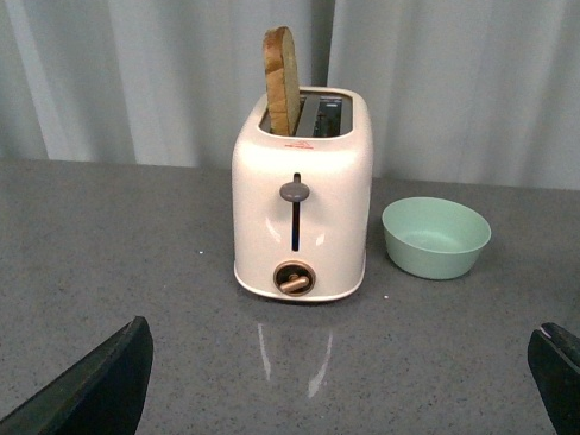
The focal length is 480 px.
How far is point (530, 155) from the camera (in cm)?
70.4
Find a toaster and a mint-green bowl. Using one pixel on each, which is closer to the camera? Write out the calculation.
Toaster: pixel (301, 200), depth ~ 38.1 cm
Mint-green bowl: pixel (436, 237), depth ~ 58.1 cm
Comparison: 38.1 < 58.1
Closer to the camera: toaster
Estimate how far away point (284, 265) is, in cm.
43.2
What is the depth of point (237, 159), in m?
0.412
